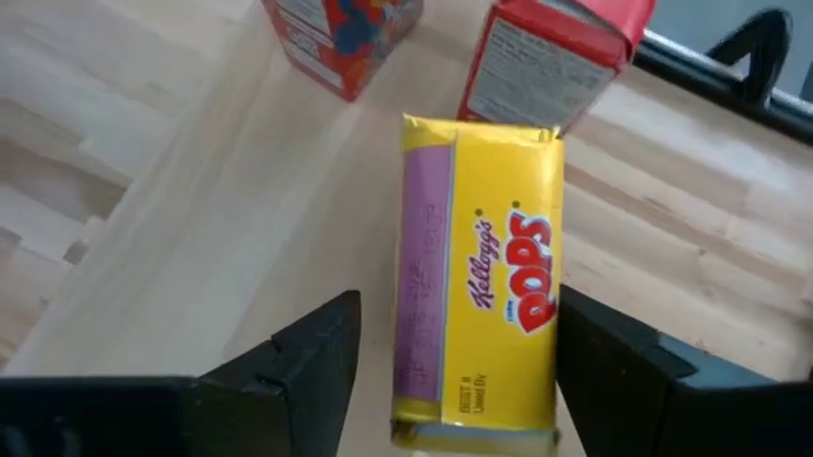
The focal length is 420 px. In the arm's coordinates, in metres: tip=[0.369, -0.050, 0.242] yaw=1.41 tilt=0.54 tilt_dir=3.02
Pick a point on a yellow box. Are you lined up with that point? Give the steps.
Yellow box: at (480, 279)
Going straight down, the gripper lands at: (456, 298)
Offset right in the picture ≈ 0.004 m
Offset up in the picture ≈ 0.003 m
Picture right, in the arm's axes = (cos(yaw), sin(yaw)) = (cos(1.41), sin(1.41)) = (0.160, 0.987)
Picture up, in the arm's axes = (-sin(yaw), cos(yaw)) = (-0.987, 0.160)
Move = offset right × picture right + offset up × picture up = 0.004 × (0.160, 0.987) + 0.003 × (-0.987, 0.160) = (-0.002, 0.004) m
New position = tip + move = (0.369, -0.050) + (-0.002, 0.004) = (0.367, -0.046) m
Distance to move = √((-0.002)² + 0.004²) = 0.004 m
Lined up (within 0.02 m)? 0.004 < 0.02, so yes
